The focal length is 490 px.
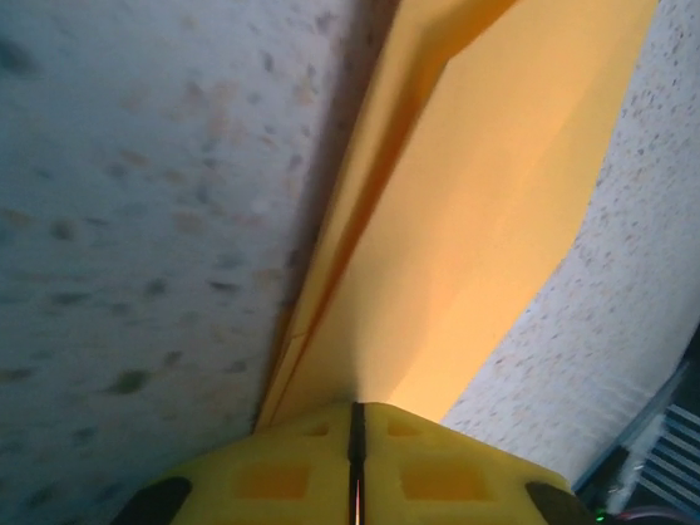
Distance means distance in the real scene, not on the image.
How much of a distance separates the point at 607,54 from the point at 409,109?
0.066m

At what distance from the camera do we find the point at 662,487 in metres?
0.606

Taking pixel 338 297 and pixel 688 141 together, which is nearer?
pixel 338 297

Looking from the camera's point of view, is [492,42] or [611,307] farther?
[611,307]

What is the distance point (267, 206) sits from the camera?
62 mm

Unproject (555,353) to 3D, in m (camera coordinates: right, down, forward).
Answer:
(0.074, 0.033, 0.177)

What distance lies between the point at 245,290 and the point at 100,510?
0.111ft

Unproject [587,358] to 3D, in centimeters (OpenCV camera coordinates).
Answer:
(10.4, 4.2, 21.4)

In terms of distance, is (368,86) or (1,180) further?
(368,86)

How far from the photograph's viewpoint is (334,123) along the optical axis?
2.51 inches

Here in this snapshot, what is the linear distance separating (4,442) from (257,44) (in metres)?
0.050

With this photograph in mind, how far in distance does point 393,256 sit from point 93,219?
0.047 metres

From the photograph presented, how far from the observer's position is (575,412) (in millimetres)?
241

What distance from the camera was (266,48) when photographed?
0.053 metres

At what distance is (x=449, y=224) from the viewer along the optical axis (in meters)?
0.090

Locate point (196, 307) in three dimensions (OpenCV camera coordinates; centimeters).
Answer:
(-1.9, 0.5, 6.0)

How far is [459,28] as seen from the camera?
7.0cm

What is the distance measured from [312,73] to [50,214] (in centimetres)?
3.3

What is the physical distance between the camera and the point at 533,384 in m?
0.173

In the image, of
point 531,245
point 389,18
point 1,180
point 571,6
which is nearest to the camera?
point 1,180

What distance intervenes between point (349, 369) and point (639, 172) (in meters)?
0.130

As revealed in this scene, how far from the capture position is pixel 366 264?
78 millimetres

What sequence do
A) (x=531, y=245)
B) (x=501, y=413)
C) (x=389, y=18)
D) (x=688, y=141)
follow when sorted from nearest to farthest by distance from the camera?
(x=389, y=18), (x=531, y=245), (x=501, y=413), (x=688, y=141)
